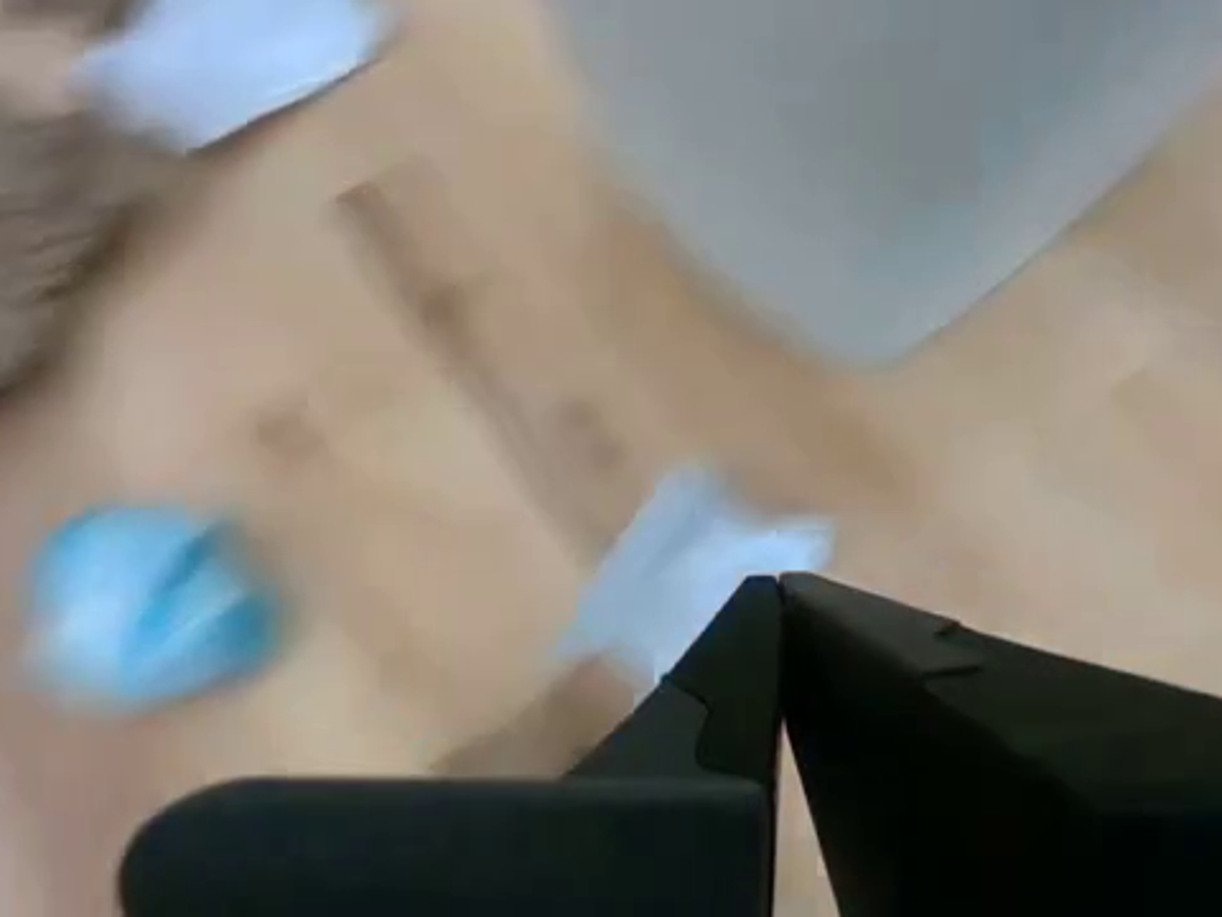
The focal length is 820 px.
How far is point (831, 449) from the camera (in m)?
0.24
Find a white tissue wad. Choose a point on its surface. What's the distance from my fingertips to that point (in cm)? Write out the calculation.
Where the fingertips would meet: pixel (777, 604), depth ≈ 10.9 cm
White tissue wad: pixel (212, 62), depth ≈ 27.2 cm
Ahead = object depth - fingertip depth = 27.2 - 10.9 = 16.3 cm
Right of the fingertips ≈ -17.3 cm
Down from the fingertips ≈ -15.3 cm
Straight-line distance = √(ahead² + right² + down²) = √(16.3² + (-17.3)² + (-15.3)²) = 28.3 cm
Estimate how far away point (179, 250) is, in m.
0.26
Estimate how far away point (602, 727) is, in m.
0.22
